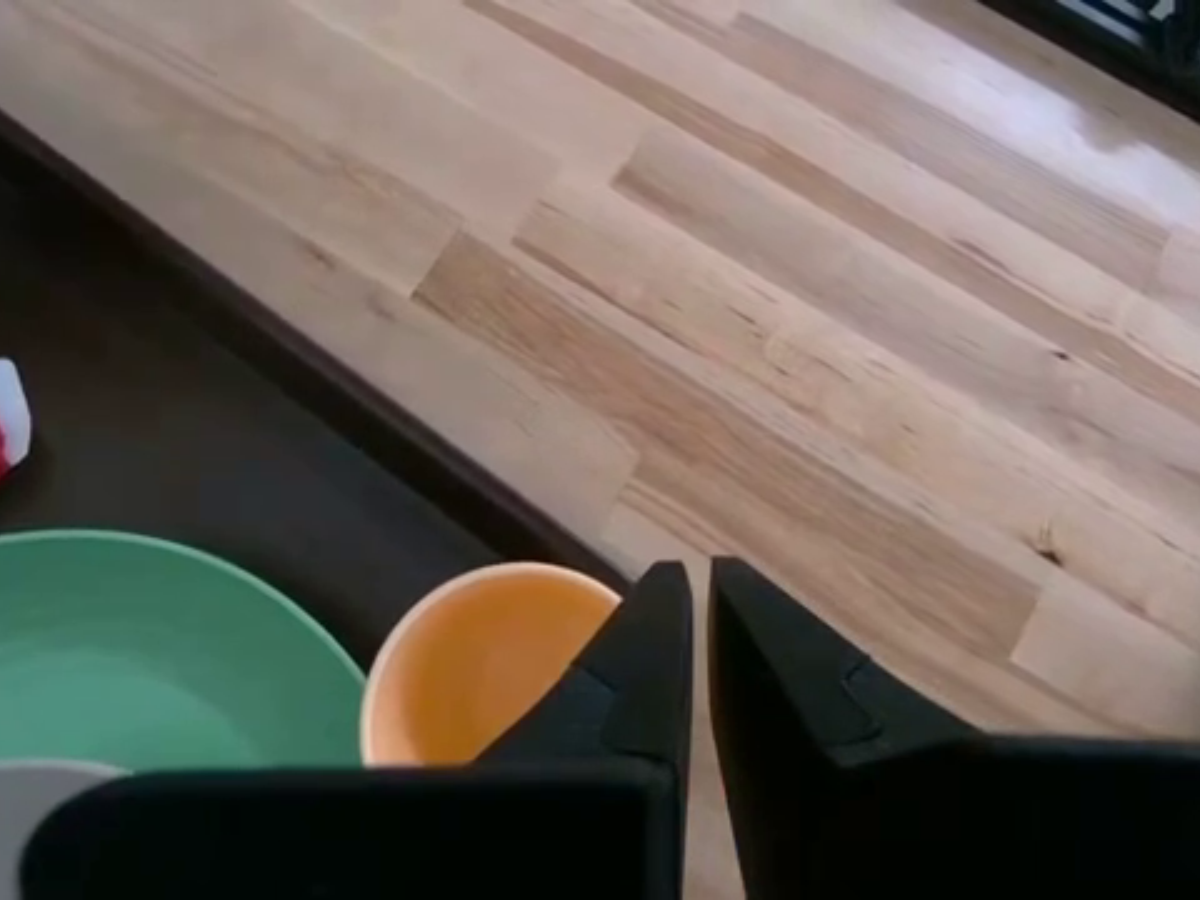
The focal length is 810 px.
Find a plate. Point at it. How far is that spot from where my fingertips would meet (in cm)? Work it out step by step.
Where the fingertips would meet: at (691, 589), depth ≈ 10.9 cm
Plate: at (46, 646), depth ≈ 29.1 cm
Ahead = object depth - fingertip depth = 29.1 - 10.9 = 18.2 cm
Right of the fingertips ≈ -21.6 cm
Down from the fingertips ≈ 5.2 cm
Straight-line distance = √(ahead² + right² + down²) = √(18.2² + (-21.6)² + 5.2²) = 28.7 cm
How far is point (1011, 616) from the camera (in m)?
0.329
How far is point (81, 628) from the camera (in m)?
0.291
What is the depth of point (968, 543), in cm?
33.5
